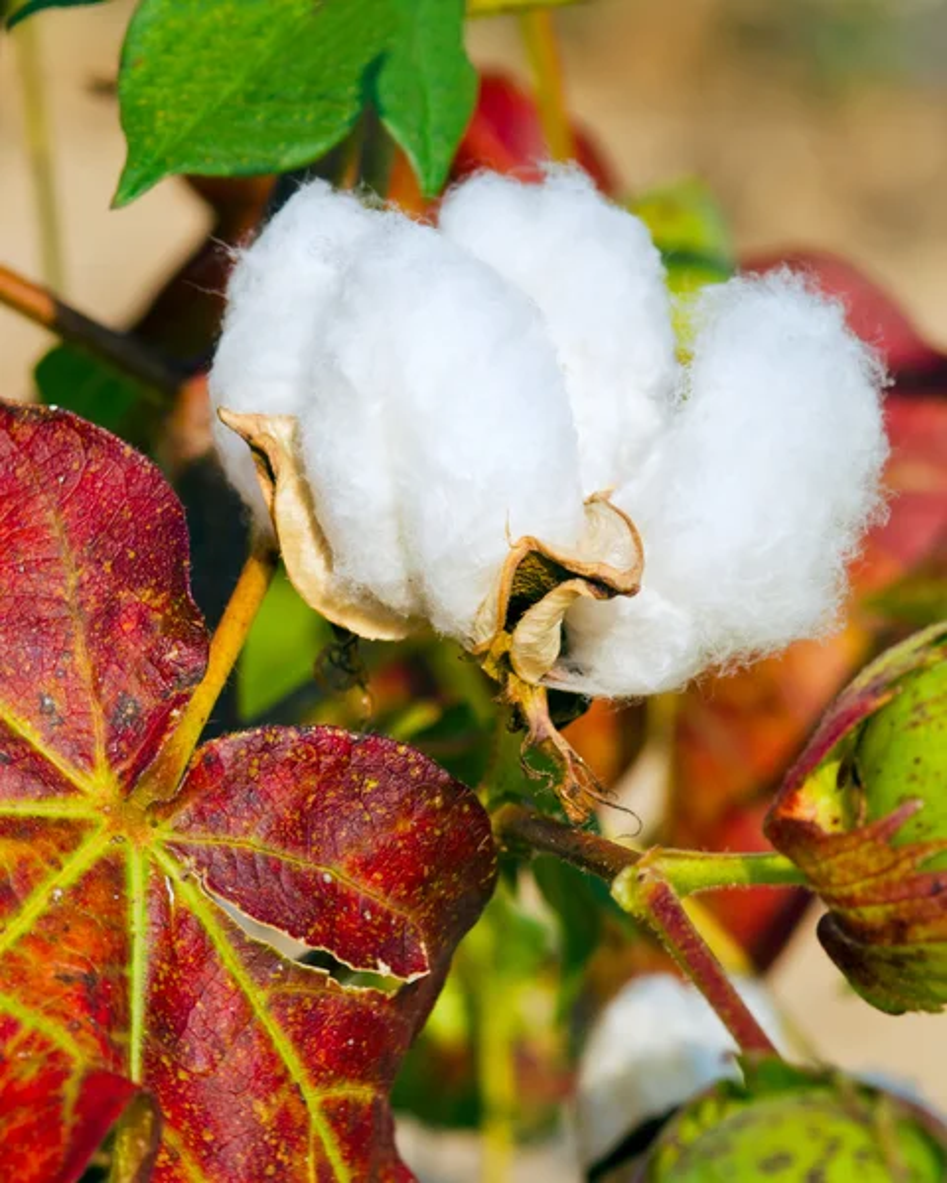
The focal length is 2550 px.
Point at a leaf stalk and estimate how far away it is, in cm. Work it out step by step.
Location: (214, 675)
Endpoints: (150, 803), (271, 543)
Apparent span = sqrt((271 - 150)**2 + (803 - 543)**2) = 287 px
Physical span ~ 3.6 cm
Distance = focal length * physical span / apparent span = 2550 * 3.6 / 287 = 32.0 cm
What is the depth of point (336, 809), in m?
0.312
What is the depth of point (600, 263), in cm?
31.8
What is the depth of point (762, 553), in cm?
30.9
